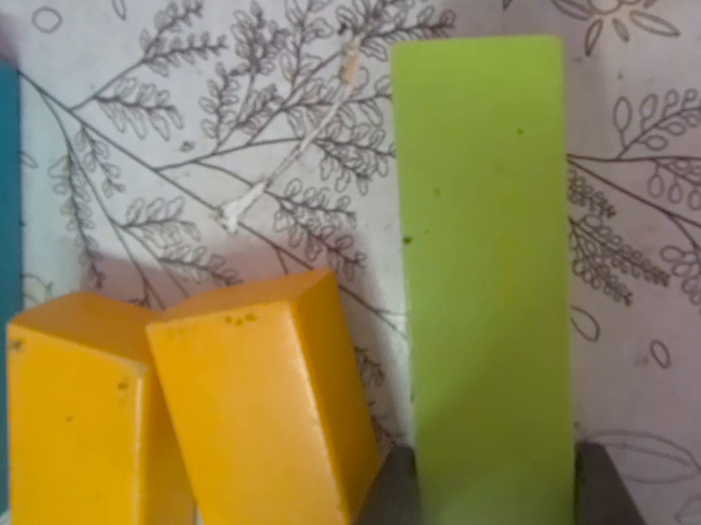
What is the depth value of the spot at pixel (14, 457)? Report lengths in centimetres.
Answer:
12.9 cm
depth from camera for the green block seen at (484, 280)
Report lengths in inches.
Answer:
3.2 in
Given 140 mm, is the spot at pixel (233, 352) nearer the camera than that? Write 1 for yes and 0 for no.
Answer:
1
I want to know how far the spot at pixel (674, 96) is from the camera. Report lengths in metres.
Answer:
0.074 m
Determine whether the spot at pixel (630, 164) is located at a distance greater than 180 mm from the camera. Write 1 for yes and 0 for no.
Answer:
0
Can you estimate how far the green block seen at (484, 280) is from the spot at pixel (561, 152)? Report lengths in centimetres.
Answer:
2.1 cm
